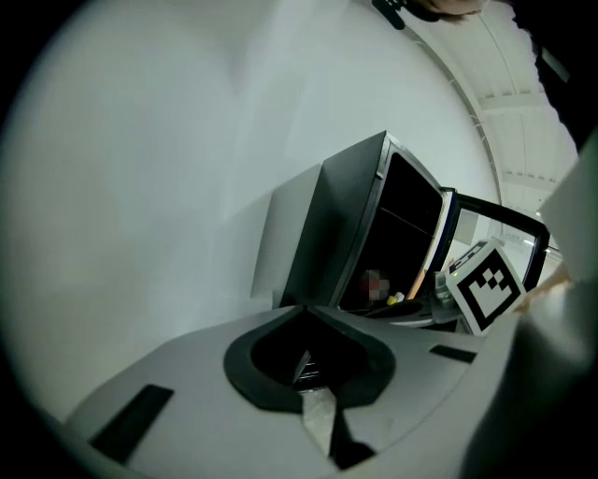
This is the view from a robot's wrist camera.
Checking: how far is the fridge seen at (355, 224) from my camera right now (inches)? The estimated depth of the fridge seen at (355, 224) from the camera is 11.9 in.
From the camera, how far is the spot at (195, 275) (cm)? Measured from the camera, the spot at (195, 275) is 47.8 cm away.
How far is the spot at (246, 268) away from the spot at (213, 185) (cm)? Measured point to point, the spot at (246, 268) and the spot at (213, 185) are 33.9 cm apart.
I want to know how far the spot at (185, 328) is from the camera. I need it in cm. Relative to the camera, the spot at (185, 328) sits at a depth of 51.7 cm.
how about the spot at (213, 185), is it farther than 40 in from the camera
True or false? False.
